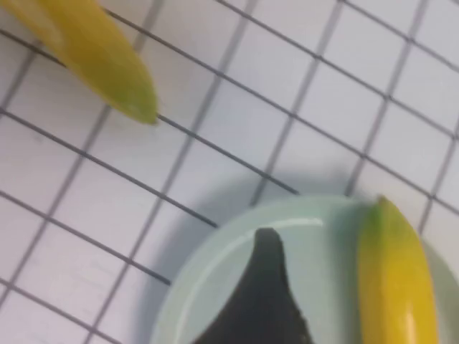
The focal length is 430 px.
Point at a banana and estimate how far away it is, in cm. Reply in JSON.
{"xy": [399, 287], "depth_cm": 21.5}
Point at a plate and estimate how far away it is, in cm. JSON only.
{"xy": [214, 287], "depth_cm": 23.9}
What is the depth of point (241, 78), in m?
0.261
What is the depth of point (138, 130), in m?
0.248
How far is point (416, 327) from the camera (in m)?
0.210
